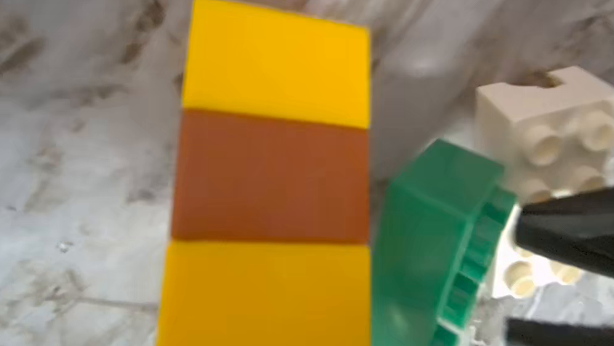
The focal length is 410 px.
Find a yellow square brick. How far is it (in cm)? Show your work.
Pixel: (273, 64)
Opposite edges: (188, 51), (369, 72)
Span in pixels = √((369 − 188)² + (72 − 51)²) = 182 px
True span ≈ 3.1 cm
Depth = focal length × true span ÷ span in pixels = 410 × 3.1 ÷ 182 = 7.0 cm
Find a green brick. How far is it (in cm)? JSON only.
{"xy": [445, 213], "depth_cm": 9.1}
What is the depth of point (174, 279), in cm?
6.1
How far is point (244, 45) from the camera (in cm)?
7.1
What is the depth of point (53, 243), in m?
0.113
